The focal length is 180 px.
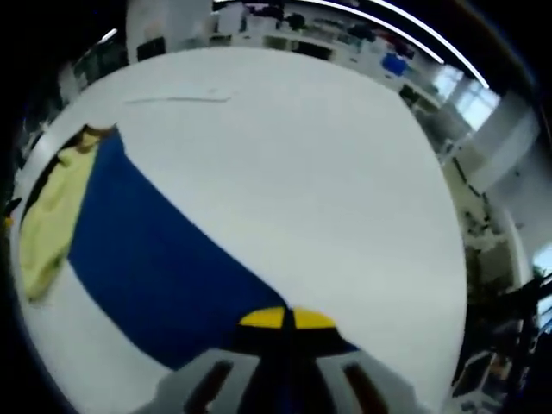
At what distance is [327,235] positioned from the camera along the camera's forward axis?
152 millimetres

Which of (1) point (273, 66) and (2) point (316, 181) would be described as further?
(1) point (273, 66)

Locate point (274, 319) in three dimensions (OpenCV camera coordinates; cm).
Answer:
(-0.5, 5.5, 9.1)

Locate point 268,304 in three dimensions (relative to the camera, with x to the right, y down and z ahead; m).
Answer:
(-0.011, 0.059, 0.118)

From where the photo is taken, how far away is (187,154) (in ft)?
0.552

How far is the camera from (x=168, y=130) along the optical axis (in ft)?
0.603

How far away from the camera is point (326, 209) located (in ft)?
0.534

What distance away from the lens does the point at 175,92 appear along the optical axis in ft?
0.771

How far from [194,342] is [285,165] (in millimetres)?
179

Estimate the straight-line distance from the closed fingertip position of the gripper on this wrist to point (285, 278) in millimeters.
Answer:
17

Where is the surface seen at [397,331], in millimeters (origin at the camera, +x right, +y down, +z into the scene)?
(105, 102, 120)

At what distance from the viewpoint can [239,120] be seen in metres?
0.205

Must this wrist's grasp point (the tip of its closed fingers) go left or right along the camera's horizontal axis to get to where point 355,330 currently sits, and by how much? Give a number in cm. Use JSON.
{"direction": "right", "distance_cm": 4.7}

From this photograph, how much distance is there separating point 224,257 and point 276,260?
0.039 meters

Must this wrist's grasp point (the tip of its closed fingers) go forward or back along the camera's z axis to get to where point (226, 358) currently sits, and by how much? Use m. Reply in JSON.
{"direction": "back", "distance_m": 0.073}

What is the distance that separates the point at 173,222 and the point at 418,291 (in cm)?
24.3

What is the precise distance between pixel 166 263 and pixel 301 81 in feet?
1.320

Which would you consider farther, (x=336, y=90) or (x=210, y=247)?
(x=336, y=90)

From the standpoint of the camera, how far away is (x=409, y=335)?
4.67 inches

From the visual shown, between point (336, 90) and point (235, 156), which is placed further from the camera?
point (336, 90)

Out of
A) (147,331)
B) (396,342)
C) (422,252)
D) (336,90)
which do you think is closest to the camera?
(147,331)

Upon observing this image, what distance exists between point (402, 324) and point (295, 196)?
0.534 feet

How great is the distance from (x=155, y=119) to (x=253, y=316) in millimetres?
299

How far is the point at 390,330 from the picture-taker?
0.394 feet

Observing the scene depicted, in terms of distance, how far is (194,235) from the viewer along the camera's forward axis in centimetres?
13.0

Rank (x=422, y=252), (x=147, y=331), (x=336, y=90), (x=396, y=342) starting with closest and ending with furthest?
1. (x=147, y=331)
2. (x=396, y=342)
3. (x=422, y=252)
4. (x=336, y=90)

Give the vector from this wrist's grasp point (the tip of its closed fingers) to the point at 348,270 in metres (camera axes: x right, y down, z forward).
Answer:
(0.042, -0.015, 0.013)
